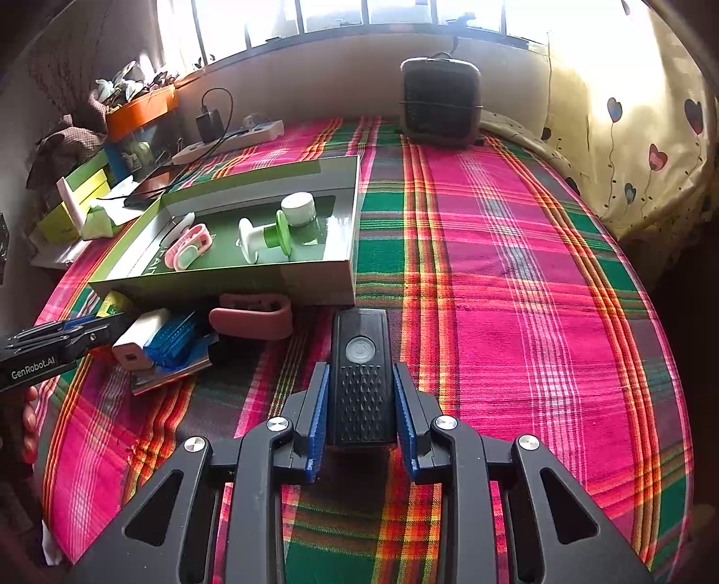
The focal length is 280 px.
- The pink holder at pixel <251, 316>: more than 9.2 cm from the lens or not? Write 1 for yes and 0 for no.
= 1
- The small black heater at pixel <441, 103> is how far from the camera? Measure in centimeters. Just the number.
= 28.6
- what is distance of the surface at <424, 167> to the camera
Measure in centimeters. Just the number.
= 28.1
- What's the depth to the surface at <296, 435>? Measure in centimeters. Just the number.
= 7.4
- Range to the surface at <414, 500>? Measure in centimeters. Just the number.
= 9.1
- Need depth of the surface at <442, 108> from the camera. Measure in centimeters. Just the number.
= 29.2
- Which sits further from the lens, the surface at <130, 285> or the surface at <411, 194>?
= surface at <411, 194>
